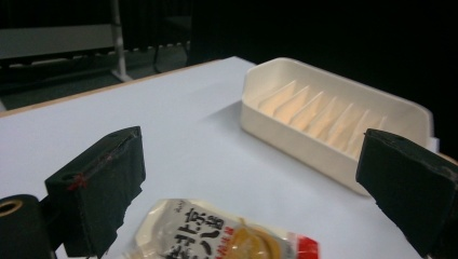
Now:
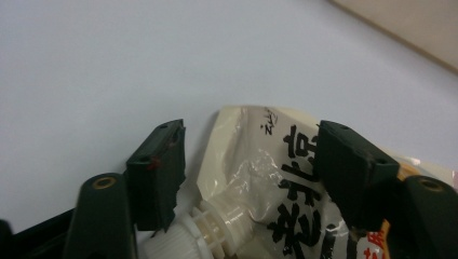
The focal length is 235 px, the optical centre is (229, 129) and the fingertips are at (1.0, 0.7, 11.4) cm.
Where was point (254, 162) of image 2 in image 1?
[166, 227]
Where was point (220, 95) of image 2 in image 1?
[159, 193]
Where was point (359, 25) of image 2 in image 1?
[261, 144]
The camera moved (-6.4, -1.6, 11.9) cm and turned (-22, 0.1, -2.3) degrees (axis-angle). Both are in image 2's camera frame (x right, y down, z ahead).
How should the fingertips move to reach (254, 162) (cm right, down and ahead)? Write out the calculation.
Match in image 1: (166, 227)
Lens distortion: small
Corrected for the turn = (166, 227) rotated by (22, -0.1, 2.3) degrees = (168, 129)
Disparity in x = 168 - 254 = -86 px
Pixels from centre = 168 - 229 = -61 px
Depth = (focal length * move right - pixels from centre * move ahead) / disparity = (235 * (-6.4) - (-61) * 11.9) / (-86) = (-1504 - (-725.9)) / (-86) = -778.1 / (-86) = 9.0 cm
Right of the camera = (x - centre x) * depth / focal length = (254 - 229) * 9.0 / 235 = 1.0 cm
Down from the camera = (y - centre y) * depth / focal length = (162 - 129) * 9.0 / 235 = 1.3 cm
Offset = (right, down, depth) - fingertips = (1.0, 1.3, 9.0) - (1.0, 0.7, 11.4) = (0.0, 0.6, -2.4) cm
Between the fingers? yes
